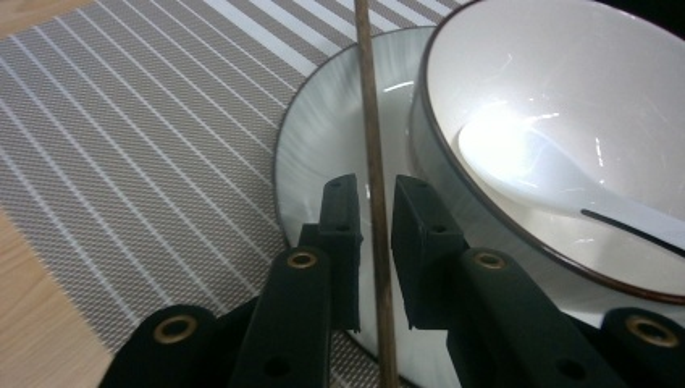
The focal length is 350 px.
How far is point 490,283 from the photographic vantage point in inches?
2.49

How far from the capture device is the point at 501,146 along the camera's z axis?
0.472ft

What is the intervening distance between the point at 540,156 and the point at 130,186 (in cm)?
17.8

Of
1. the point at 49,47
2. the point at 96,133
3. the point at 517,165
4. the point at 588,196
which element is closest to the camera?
the point at 588,196

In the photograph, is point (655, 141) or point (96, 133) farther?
point (96, 133)

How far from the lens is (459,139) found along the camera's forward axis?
14.7 centimetres

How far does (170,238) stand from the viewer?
0.491 ft

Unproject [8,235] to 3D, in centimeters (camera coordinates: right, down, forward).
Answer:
(-13.9, 1.7, 14.5)

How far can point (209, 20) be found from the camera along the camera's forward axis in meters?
0.221

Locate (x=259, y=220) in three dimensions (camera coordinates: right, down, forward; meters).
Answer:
(-0.037, 0.012, 0.157)

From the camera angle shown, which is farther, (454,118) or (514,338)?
(454,118)

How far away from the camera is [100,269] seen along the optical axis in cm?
14.1

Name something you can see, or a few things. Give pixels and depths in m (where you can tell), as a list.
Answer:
- white spoon [533,173]: 0.135 m
- white plate [323,138]: 0.163 m
- white bowl [566,80]: 0.139 m
- thin brown chopstick [372,122]

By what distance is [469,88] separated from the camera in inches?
5.58

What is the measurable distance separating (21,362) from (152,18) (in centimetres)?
19.4

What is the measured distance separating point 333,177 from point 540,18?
10.3cm

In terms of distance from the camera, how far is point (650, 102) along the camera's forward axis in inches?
5.07

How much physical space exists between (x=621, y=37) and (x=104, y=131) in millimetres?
230
